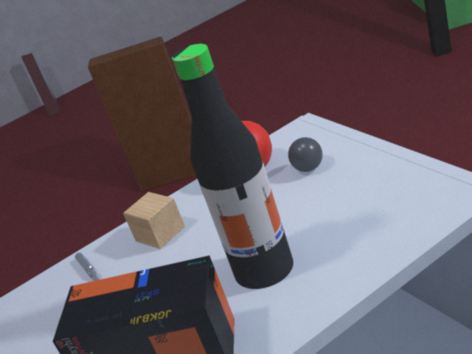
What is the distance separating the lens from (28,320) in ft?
2.320

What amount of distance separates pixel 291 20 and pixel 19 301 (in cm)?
349.4

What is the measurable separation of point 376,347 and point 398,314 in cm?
6.0

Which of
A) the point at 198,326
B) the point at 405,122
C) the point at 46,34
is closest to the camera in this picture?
the point at 198,326

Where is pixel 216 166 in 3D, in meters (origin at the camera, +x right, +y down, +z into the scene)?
(-0.016, -0.009, 0.576)

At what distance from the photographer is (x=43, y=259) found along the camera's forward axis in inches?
102.60

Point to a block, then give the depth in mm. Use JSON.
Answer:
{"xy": [154, 220], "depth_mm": 732}

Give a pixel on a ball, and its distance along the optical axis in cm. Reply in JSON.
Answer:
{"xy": [304, 154], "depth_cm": 76.7}

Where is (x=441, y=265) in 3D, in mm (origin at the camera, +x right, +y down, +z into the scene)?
(240, 103, 804)

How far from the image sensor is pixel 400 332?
85.1 cm

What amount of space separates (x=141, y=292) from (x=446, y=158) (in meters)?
2.025

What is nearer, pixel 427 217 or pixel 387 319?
pixel 427 217

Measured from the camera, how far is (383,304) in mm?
898

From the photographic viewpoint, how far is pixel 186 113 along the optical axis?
2.671 metres

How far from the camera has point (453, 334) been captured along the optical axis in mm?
824

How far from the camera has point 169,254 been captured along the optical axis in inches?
28.92

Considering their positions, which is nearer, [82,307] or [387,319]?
[82,307]

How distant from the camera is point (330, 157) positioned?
0.805 metres

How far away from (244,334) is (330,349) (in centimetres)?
29.3
